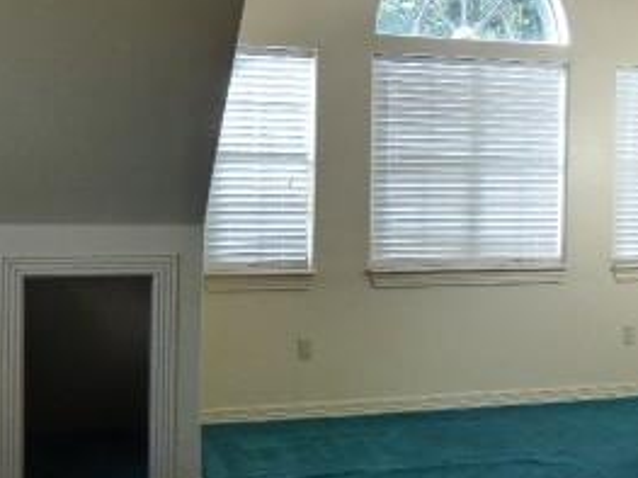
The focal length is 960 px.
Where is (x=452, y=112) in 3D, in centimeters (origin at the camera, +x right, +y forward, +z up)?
(77, 551, 73)

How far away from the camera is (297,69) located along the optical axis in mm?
5192

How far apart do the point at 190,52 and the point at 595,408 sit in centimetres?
358

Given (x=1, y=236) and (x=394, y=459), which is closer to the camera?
(x=1, y=236)

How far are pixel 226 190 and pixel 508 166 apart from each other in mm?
1708

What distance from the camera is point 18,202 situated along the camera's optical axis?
3.72 metres

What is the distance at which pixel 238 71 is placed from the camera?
5.12m

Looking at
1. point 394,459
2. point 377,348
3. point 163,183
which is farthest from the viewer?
point 377,348

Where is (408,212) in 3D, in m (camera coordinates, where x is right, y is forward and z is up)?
(0.51, 5.49, 0.16)

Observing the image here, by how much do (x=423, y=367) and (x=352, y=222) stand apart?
952 mm

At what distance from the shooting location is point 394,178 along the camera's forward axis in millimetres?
5443

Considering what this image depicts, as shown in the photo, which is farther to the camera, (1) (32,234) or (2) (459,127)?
(2) (459,127)

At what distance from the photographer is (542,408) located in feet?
18.6

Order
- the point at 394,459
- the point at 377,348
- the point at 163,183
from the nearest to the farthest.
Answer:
the point at 163,183, the point at 394,459, the point at 377,348

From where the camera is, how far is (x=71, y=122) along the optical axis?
11.2 feet

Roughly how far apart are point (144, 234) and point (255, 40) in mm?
1585

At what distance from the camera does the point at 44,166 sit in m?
3.58

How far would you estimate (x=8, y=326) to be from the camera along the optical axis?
385cm

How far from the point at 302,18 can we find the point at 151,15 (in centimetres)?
215

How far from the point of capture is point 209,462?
4557 mm

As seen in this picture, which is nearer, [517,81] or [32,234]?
[32,234]

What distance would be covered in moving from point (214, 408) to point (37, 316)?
105cm

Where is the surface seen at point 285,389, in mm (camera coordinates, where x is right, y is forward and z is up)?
(-186, 5311, -815)
